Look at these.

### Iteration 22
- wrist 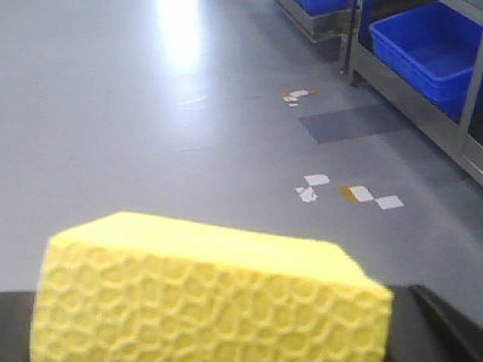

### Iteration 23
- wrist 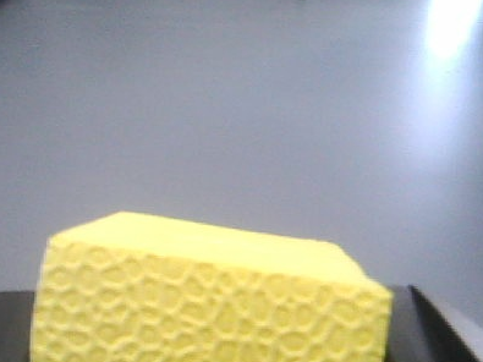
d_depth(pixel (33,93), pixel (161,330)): 2.17 m
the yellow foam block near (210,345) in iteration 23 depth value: 0.09 m
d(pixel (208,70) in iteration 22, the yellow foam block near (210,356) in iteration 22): 2.36 m
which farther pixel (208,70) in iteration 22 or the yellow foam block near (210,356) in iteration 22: pixel (208,70) in iteration 22
